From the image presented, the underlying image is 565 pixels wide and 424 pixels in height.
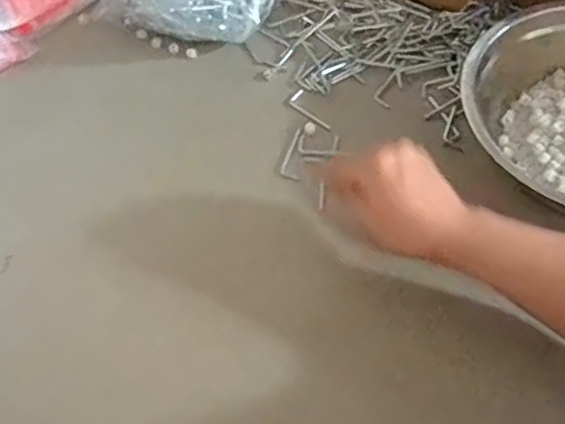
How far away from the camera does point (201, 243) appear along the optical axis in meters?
0.570

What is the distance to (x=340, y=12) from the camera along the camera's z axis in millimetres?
699

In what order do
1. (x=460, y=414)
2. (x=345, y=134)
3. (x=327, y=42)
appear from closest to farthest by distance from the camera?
(x=460, y=414), (x=345, y=134), (x=327, y=42)

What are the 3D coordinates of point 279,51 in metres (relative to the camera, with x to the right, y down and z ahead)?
(-0.003, -0.178, 0.680)

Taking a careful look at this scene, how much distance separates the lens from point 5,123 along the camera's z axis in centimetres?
64.6

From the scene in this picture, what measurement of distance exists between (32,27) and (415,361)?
565 millimetres

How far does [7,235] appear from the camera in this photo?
0.584 metres

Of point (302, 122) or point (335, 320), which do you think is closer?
point (335, 320)

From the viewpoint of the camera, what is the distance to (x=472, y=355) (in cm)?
48.6

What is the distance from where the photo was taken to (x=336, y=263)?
1.740 ft

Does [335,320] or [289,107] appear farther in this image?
[289,107]

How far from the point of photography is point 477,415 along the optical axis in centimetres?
47.5

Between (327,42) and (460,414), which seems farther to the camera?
(327,42)

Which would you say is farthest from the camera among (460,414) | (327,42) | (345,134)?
(327,42)

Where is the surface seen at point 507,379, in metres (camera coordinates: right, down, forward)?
(0.175, 0.130, 0.475)

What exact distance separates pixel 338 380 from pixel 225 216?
0.606 feet

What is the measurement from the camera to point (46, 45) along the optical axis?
0.691 m

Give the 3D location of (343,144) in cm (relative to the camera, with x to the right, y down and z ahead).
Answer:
(6.0, -6.6, 60.0)

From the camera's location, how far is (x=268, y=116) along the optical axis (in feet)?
2.071

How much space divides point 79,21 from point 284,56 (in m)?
0.250

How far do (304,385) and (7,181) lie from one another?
352mm

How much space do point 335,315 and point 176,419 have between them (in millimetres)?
147

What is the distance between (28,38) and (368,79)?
0.384 metres
